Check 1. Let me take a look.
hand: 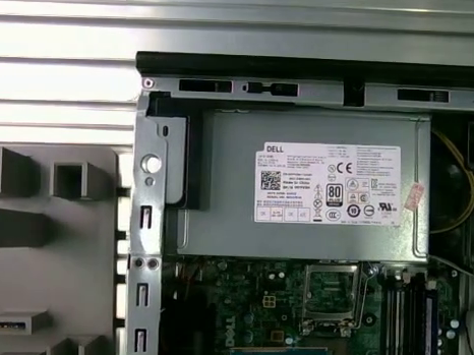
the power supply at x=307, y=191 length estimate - 12 centimetres
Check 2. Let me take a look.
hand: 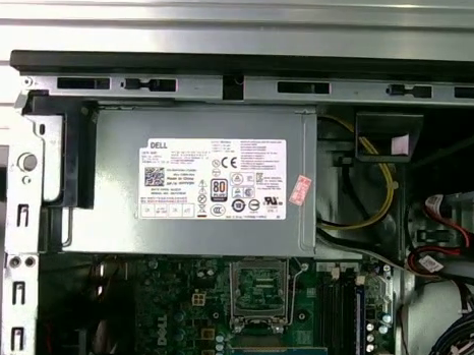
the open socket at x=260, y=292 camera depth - 35 centimetres
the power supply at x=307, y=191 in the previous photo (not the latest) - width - 8 centimetres
